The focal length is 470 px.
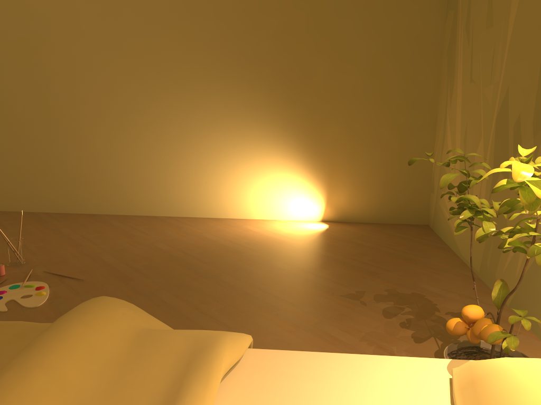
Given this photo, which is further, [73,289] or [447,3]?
[447,3]

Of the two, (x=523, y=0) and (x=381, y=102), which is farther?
(x=381, y=102)

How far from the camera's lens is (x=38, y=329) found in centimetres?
116

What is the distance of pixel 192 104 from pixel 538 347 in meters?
2.95

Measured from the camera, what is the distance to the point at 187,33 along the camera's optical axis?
3740 mm

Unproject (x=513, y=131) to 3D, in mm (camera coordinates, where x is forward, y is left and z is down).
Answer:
(2329, -1209, -356)

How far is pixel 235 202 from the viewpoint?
13.1 ft

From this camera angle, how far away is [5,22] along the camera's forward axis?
384 centimetres

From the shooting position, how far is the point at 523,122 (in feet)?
7.30

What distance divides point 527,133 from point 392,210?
1.77 meters

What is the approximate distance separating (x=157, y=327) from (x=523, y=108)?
1961mm

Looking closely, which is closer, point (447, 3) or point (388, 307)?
point (388, 307)

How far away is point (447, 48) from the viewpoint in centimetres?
351

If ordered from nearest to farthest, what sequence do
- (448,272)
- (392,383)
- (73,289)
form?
1. (392,383)
2. (73,289)
3. (448,272)

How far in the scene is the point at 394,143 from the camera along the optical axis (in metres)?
3.79

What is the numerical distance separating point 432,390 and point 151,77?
3435 millimetres

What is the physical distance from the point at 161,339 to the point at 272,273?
1.65 metres

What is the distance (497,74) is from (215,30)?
215cm

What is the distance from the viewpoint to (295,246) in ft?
10.7

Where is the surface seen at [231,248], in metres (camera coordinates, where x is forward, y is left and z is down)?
(3.22, 0.27, 0.31)

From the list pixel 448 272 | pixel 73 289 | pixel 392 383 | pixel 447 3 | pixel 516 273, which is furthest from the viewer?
pixel 447 3

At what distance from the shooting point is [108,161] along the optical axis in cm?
401

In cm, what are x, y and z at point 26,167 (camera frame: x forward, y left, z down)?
(408, 213, -31)
